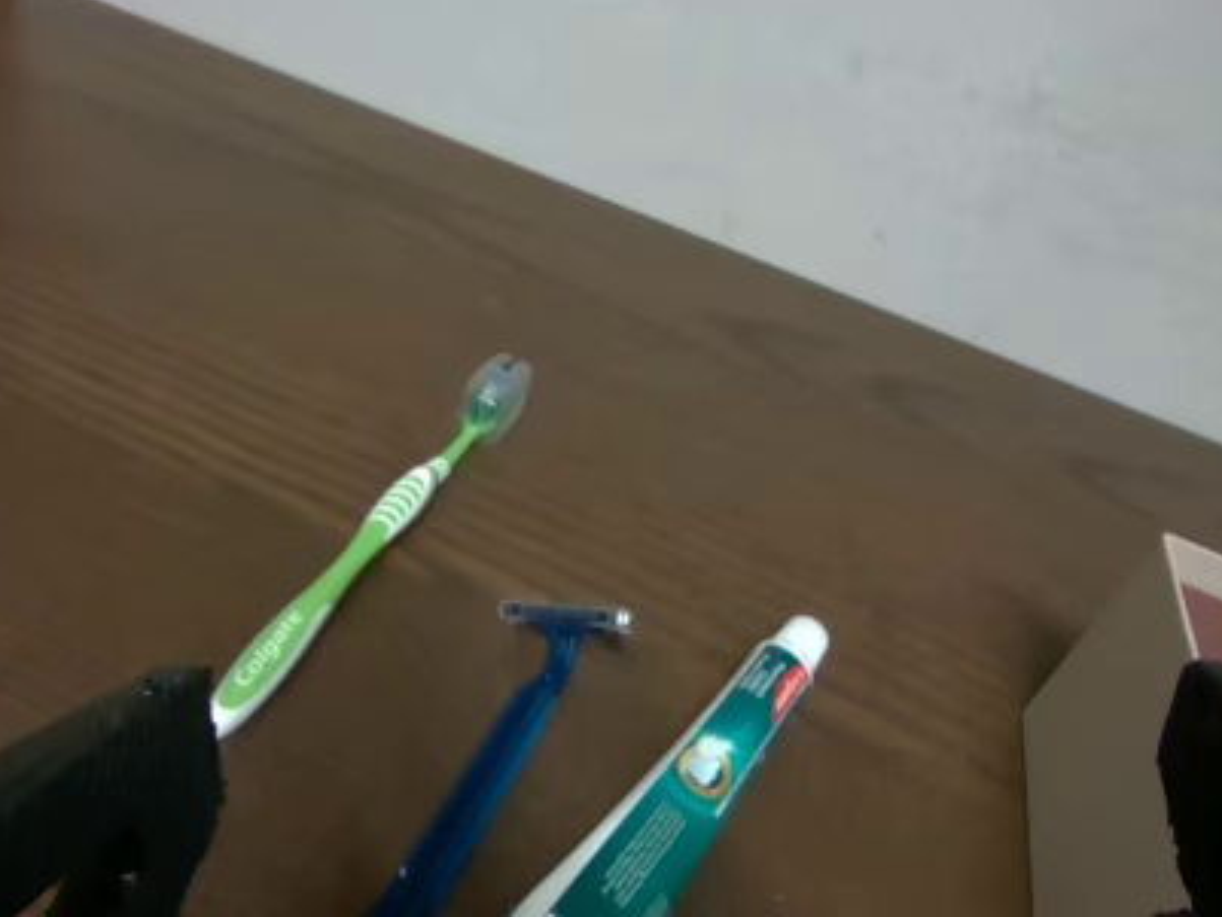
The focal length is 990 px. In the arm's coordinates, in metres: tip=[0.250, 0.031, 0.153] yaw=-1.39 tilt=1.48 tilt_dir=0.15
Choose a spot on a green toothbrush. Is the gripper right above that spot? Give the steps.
Green toothbrush: at (501, 385)
Where the gripper would land: below the image
Gap right in the image ≈ -0.023 m
Gap up in the image ≈ 0.274 m
Image right, in the arm's axes = (cos(yaw), sin(yaw)) = (cos(-1.39), sin(-1.39)) = (0.180, -0.984)
Image up, in the arm's axes = (-sin(yaw), cos(yaw)) = (0.984, 0.180)
Move = gap right * image right + gap up * image up = -0.023 * (0.180, -0.984) + 0.274 * (0.984, 0.180) = (0.265, 0.072) m
Target = tip + move = (0.250, 0.031) + (0.265, 0.072) = (0.515, 0.103) m
Length of the move = sqrt(0.265^2 + 0.072^2) = 0.275 m
Lined up (within 0.02 m)? 0.275 >= 0.02, so no
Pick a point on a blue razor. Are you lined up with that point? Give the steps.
Blue razor: at (562, 623)
Where the gripper would land: below the image
Gap right in the image ≈ 0.018 m
Gap up in the image ≈ 0.171 m
Image right, in the arm's axes = (cos(yaw), sin(yaw)) = (cos(-1.39), sin(-1.39)) = (0.180, -0.984)
Image up, in the arm's axes = (-sin(yaw), cos(yaw)) = (0.984, 0.180)
Move = gap right * image right + gap up * image up = 0.018 * (0.180, -0.984) + 0.171 * (0.984, 0.180) = (0.172, 0.013) m
Target = tip + move = (0.250, 0.031) + (0.172, 0.013) = (0.422, 0.044) m
Length of the move = sqrt(0.172^2 + 0.013^2) = 0.172 m
Lined up (within 0.02 m)? 0.172 >= 0.02, so no
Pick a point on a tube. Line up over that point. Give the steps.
Tube: at (662, 805)
Where the gripper would land: below the image
Gap right in the image ≈ 0.049 m
Gap up in the image ≈ 0.102 m
Image right, in the arm's axes = (cos(yaw), sin(yaw)) = (cos(-1.39), sin(-1.39)) = (0.180, -0.984)
Image up, in the arm's axes = (-sin(yaw), cos(yaw)) = (0.984, 0.180)
Move = gap right * image right + gap up * image up = 0.049 * (0.180, -0.984) + 0.102 * (0.984, 0.180) = (0.109, -0.030) m
Target = tip + move = (0.250, 0.031) + (0.109, -0.030) = (0.359, 0.001) m
Length of the move = sqrt(0.109^2 + (-0.030)^2) = 0.113 m
Lined up already (within 0.02 m)? 0.113 >= 0.02, so no
